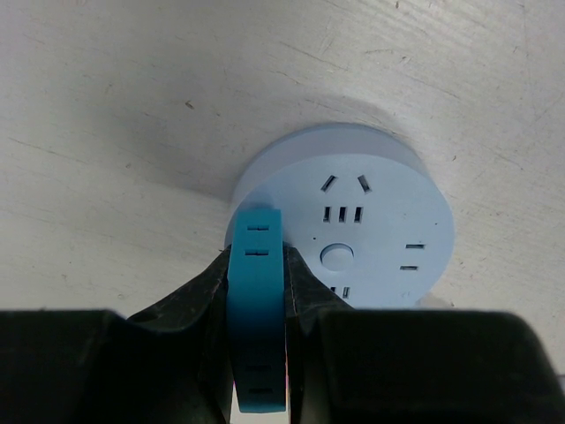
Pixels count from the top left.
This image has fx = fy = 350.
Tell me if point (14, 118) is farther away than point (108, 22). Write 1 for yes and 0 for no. 1
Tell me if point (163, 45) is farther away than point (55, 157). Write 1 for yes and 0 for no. 0
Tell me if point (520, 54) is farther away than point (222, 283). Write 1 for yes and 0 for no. 1
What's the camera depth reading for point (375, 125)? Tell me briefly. Its depth is about 5.9 inches.
